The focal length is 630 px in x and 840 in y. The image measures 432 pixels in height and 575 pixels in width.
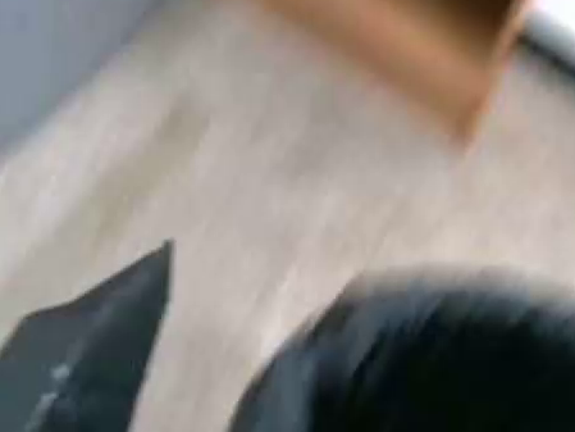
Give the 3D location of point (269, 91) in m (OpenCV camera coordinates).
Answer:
(-0.021, -0.117, 0.814)

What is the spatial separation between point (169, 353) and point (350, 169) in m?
0.317

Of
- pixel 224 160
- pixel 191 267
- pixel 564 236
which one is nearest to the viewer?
pixel 191 267

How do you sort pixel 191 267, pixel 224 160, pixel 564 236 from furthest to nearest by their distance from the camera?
pixel 564 236
pixel 224 160
pixel 191 267

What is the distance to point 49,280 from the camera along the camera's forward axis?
550mm

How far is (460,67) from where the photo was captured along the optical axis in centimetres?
82.0

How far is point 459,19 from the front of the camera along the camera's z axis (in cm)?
87.8

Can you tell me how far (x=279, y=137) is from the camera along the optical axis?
0.765m

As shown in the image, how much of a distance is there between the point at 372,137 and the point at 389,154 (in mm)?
30

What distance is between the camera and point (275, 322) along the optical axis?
59.0 centimetres

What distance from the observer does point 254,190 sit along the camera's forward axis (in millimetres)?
696

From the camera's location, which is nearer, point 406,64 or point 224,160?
point 224,160

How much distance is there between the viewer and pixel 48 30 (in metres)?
0.604

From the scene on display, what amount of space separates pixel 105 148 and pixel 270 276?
0.199m

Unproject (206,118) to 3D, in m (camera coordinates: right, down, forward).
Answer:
(-0.091, -0.083, 0.745)

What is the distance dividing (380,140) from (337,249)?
7.52 inches

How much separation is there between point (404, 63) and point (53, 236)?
1.560 feet

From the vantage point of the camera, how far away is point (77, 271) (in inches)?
22.22

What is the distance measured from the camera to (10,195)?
1.946ft

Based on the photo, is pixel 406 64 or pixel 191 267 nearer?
pixel 191 267

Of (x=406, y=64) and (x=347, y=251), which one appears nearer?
(x=347, y=251)

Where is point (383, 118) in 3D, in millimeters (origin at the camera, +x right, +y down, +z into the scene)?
(131, -97, 848)

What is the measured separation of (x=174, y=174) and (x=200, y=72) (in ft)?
0.519
